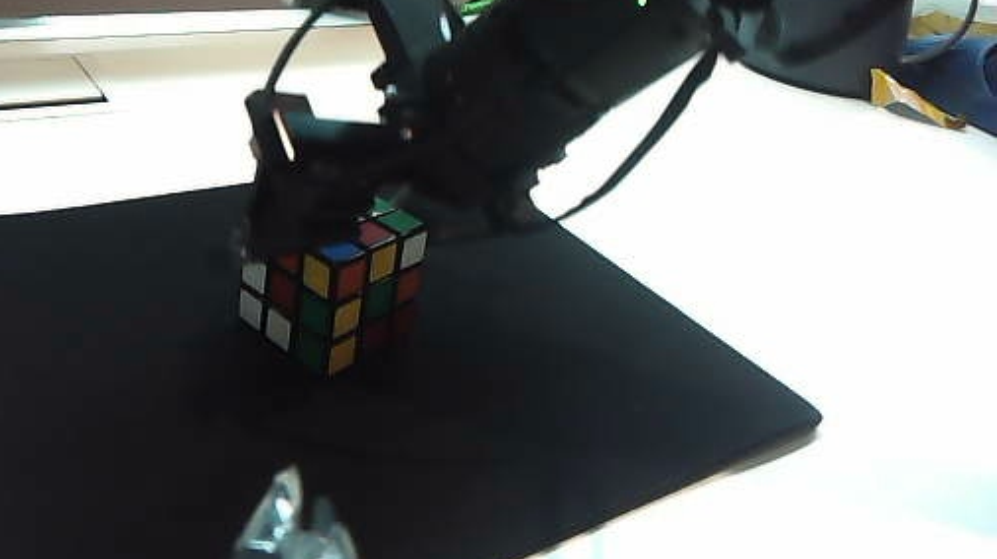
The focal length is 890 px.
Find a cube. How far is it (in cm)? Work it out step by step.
Pixel: (333, 304)
Opposite edges: (263, 332), (424, 253)
Size in pixels = √((424 − 263)² + (332 − 253)²) = 179 px
Physical size ≈ 7.8 cm
Distance from the camera = focal length × physical size / size in pixels = 890 × 7.8 / 179 = 38.8 cm
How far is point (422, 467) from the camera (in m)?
0.331
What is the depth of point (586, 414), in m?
0.370
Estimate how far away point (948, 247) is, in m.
0.569
